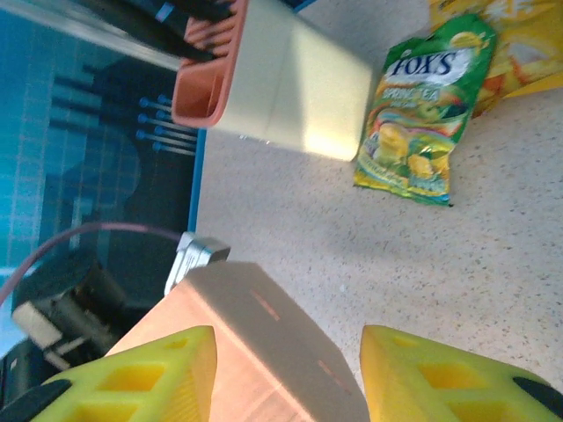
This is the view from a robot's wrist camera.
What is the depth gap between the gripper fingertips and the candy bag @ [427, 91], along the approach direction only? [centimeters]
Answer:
It's 26.5 cm.
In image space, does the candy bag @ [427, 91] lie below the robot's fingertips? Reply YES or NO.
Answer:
NO.
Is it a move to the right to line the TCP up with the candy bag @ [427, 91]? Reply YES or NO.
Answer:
YES
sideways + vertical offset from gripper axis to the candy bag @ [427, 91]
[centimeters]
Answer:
The gripper should go 13.0 cm to the right and 3.4 cm up.
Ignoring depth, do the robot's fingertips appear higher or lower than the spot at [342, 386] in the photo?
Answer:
In the photo, the robot's fingertips appear higher than the spot at [342, 386].
